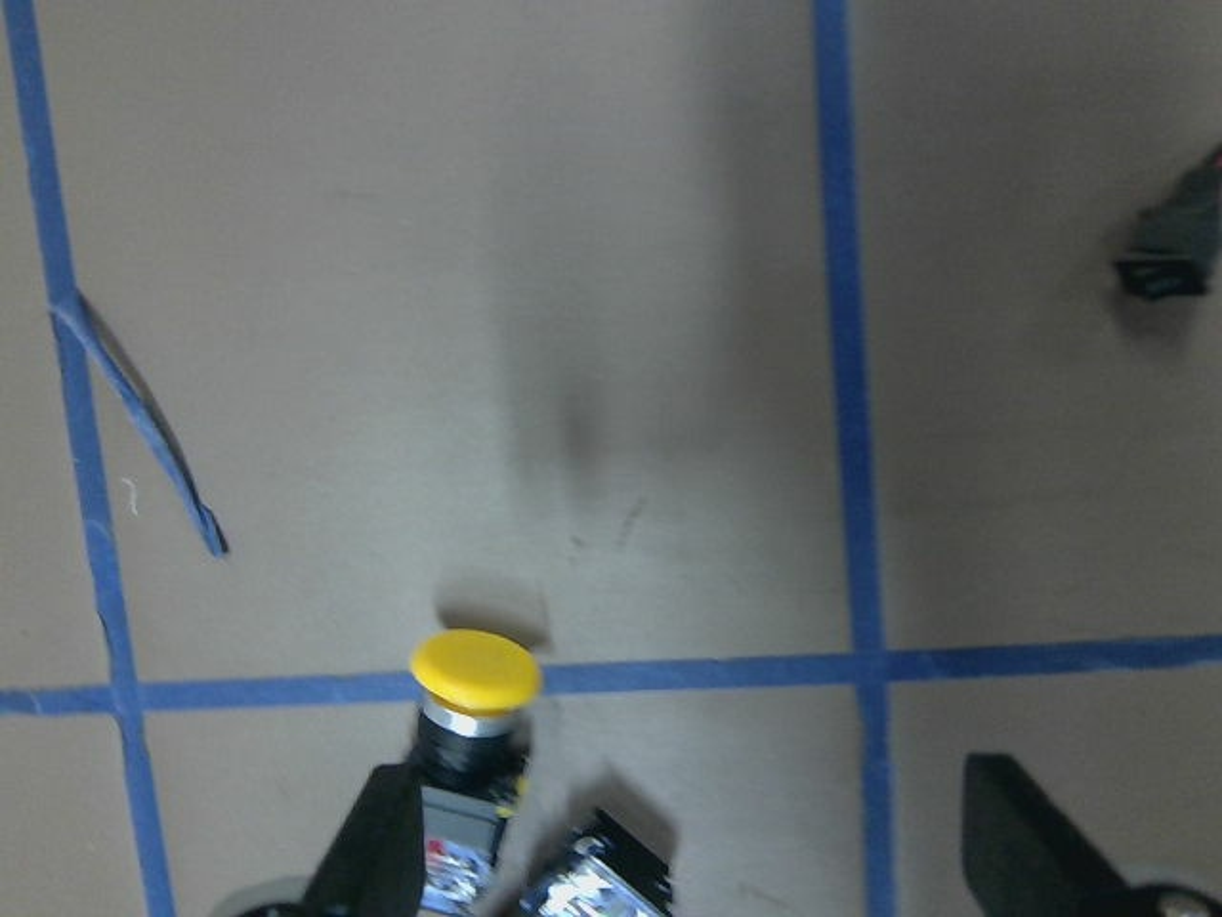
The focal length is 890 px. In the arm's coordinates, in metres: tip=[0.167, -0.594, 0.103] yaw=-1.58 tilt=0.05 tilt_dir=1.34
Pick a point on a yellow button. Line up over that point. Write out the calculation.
Yellow button: pixel (482, 677)
Where the gripper would land: (678, 607)
Error right in the image ≈ -0.057 m
Error up in the image ≈ -0.013 m
Image right, in the arm's axes = (cos(yaw), sin(yaw)) = (cos(-1.58), sin(-1.58)) = (-0.009, -1.000)
Image up, in the arm's axes = (-sin(yaw), cos(yaw)) = (1.000, -0.009)
Move = error right × image right + error up × image up = -0.057 × (-0.009, -1.000) + (-0.013) × (1.000, -0.009) = (-0.012, 0.057) m
Goal = tip + move = (0.167, -0.594) + (-0.012, 0.057) = (0.155, -0.537) m
Distance to move = √((-0.012)² + 0.057²) = 0.058 m
Lined up before the move (within 0.02 m)? 0.058 ≥ 0.02, so no
